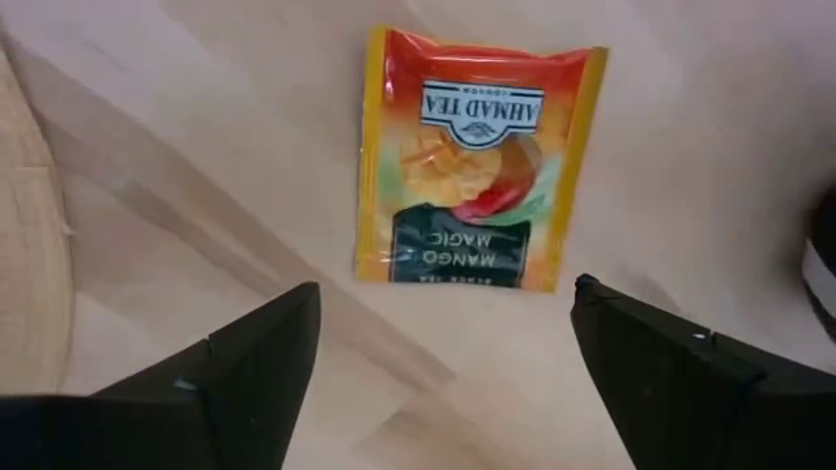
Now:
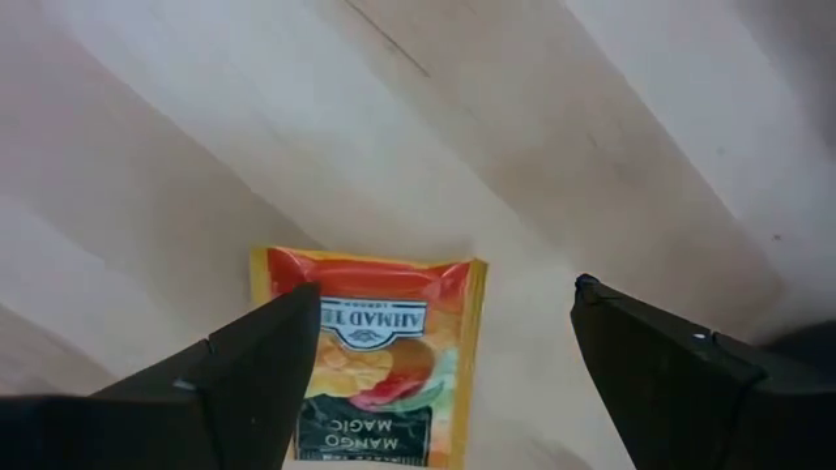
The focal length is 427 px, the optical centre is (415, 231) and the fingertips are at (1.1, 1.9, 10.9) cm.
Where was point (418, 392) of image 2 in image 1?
[520, 204]
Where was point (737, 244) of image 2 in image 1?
out of view
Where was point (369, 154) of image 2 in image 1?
out of view
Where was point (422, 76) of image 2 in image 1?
out of view
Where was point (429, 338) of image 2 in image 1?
[539, 137]
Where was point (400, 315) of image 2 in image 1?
[517, 105]
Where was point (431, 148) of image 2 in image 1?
out of view
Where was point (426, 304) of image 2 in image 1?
[543, 94]
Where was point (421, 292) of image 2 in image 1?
[540, 79]
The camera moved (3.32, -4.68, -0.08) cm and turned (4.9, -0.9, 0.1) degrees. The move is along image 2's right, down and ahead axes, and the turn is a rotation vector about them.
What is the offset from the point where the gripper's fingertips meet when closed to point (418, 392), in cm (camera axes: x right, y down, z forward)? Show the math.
Same point in image 1: (520, 204)
Lens distortion: small
With the camera's turn undone = (520, 204) rotated by (-4.9, 0.9, -0.1) degrees = (527, 240)
Disparity in y = 240 − 392 = -152 px
Pixels from centre = 240 − 231 = 9 px
Depth = (focal length × move down − pixels from centre × move ahead) ÷ disparity = (427 × (-4.68) − 9 × (-0.08)) ÷ (-152) = (-1998.36 − (-0.72)) ÷ (-152) = -1997.64 ÷ (-152) = 13.1 cm
Right of the camera = (x − centre x) × depth ÷ focal length = (418 − 415) × 13.1 ÷ 427 = 0.1 cm
Down from the camera = (y − centre y) × depth ÷ focal length = (392 − 231) × 13.1 ÷ 427 = 4.9 cm
From the fingertips = (right, down, depth) − fingertips = (0.1, 4.9, 13.1) − (1.1, 1.9, 10.9) = (-1.0, 3.0, 2.2) cm
If I closed now, would that point be between the fingertips? no
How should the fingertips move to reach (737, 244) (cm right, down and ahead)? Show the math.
Same point in image 1: out of view, so can't triangulate
Depth ≈ 12.7 cm
Right of the camera = (x − centre x) × depth ÷ focal length = (737 − 415) × 12.7 ÷ 427 = 9.6 cm
Down from the camera = (y − centre y) × depth ÷ focal length = (244 − 231) × 12.7 ÷ 427 = 0.4 cm
From the fingertips = (right, down, depth) − fingertips = (9.6, 0.4, 12.7) − (1.1, 1.9, 10.9) = (8.5, -1.5, 1.8) cm
If I closed now, would that point be between the fingertips? no
